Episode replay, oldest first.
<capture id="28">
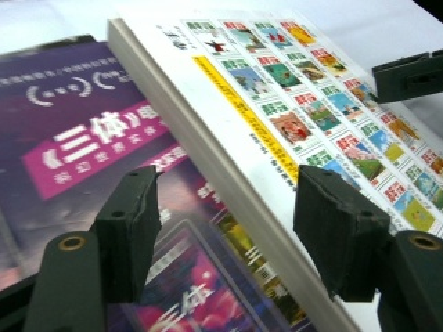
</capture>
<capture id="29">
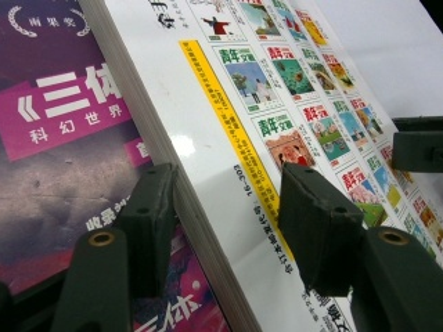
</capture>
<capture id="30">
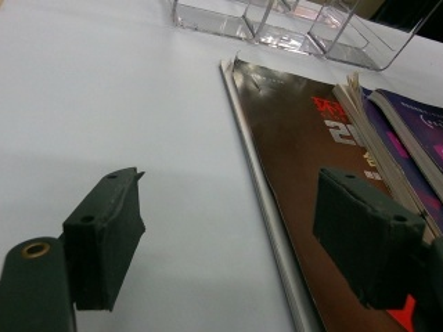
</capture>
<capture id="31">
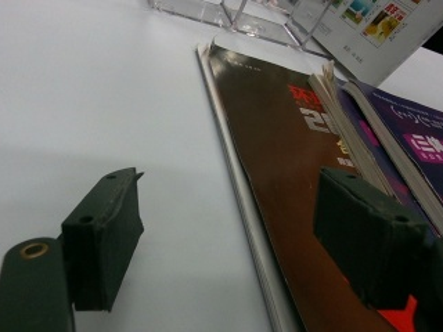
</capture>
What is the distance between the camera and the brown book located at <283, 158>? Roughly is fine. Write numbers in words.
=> One hundred seventy-three millimetres.
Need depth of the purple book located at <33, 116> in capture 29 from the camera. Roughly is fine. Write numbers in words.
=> Ninety-seven millimetres.
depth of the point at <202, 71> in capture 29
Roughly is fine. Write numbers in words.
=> One hundred thirteen millimetres.
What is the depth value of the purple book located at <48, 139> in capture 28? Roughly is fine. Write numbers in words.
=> One hundred thirty-two millimetres.
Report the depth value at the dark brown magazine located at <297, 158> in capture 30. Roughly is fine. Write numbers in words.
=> One hundred eighty millimetres.
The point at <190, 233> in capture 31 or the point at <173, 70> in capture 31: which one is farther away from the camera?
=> The point at <173, 70> in capture 31.
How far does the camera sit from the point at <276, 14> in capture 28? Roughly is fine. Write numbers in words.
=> Two hundred forty-eight millimetres.
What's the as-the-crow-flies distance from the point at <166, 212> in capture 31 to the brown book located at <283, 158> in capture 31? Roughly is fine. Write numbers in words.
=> Seventy-nine millimetres.
